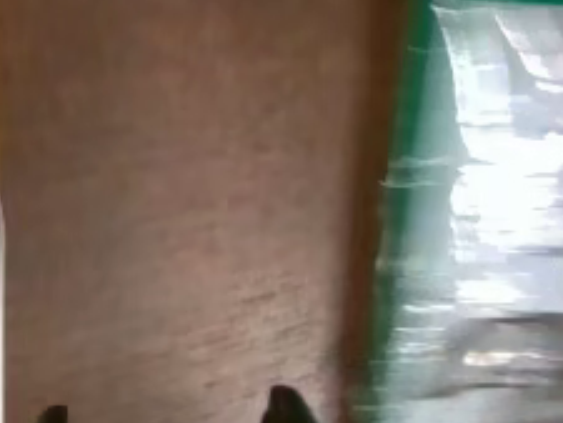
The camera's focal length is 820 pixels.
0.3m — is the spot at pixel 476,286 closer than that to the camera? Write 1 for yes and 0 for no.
1

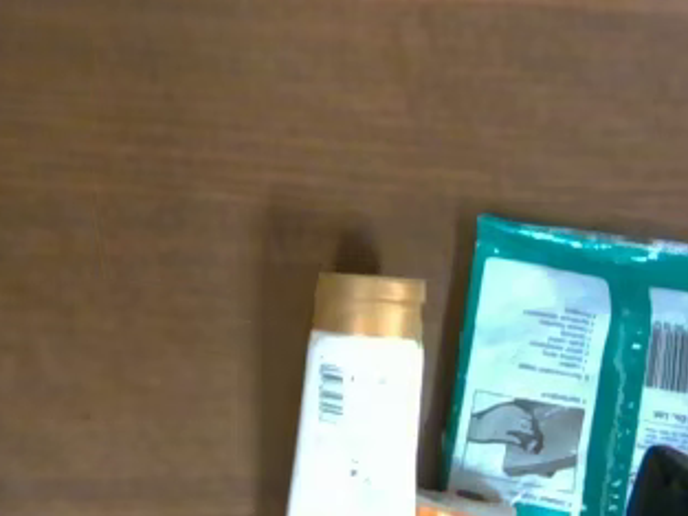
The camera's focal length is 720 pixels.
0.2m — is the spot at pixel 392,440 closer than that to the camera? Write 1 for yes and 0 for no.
0

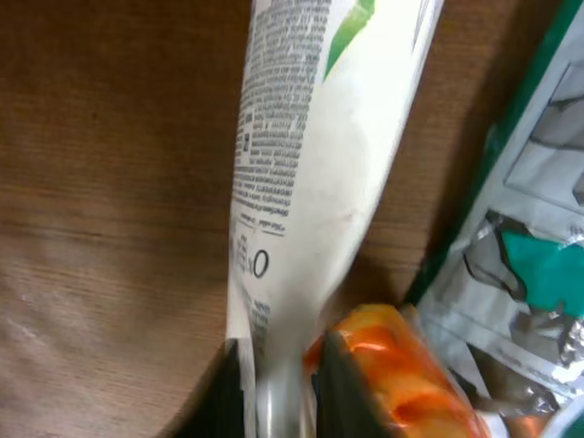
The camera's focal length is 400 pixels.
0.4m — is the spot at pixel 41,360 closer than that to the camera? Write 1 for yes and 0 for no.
1

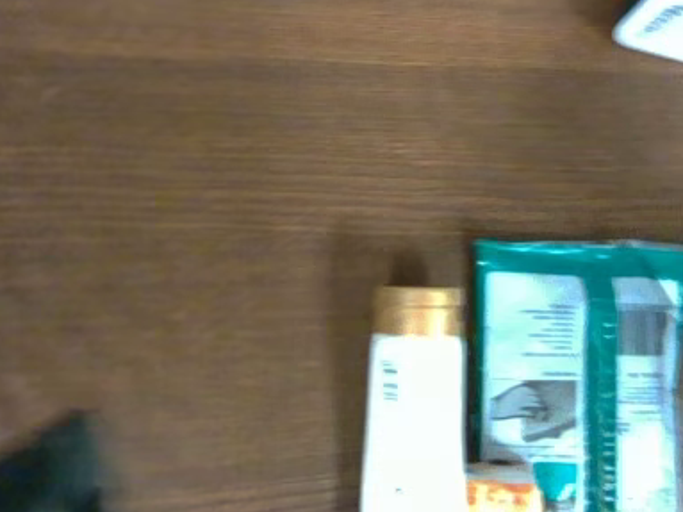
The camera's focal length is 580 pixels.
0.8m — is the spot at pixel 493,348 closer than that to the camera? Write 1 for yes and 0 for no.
1

